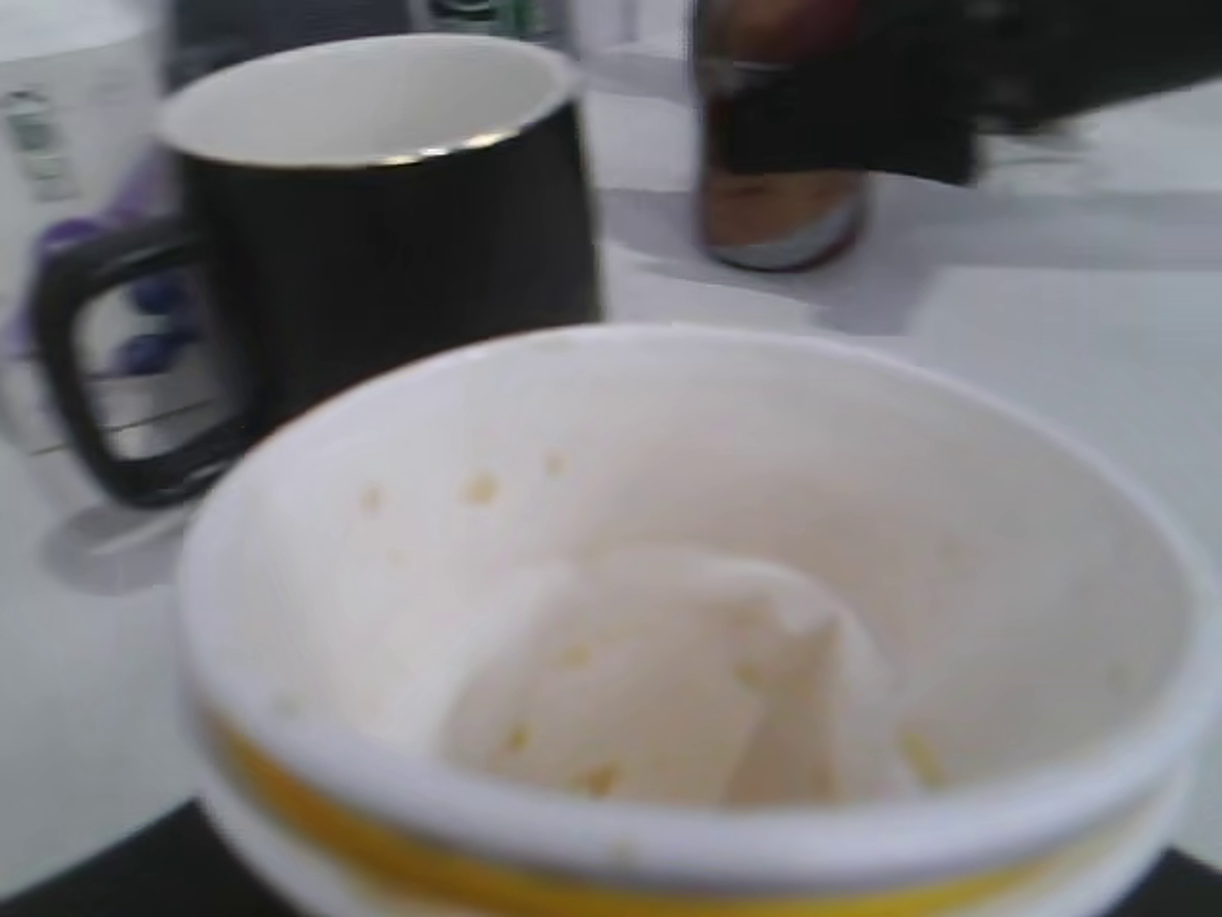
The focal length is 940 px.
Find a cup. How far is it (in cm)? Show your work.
Position in the image: (384, 214)
Endpoints: (42, 357), (577, 121)
Size in pixels = √((577 − 42)² + (357 − 121)²) = 585 px
Actual size ≈ 10.1 cm
Distance = focal length × actual size ÷ size in pixels = 940 × 10.1 ÷ 585 = 16.2 cm
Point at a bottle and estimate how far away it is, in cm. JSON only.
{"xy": [791, 220], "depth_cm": 26.9}
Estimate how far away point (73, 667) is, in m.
0.18
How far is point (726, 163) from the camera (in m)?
0.26
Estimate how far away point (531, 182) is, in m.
0.16
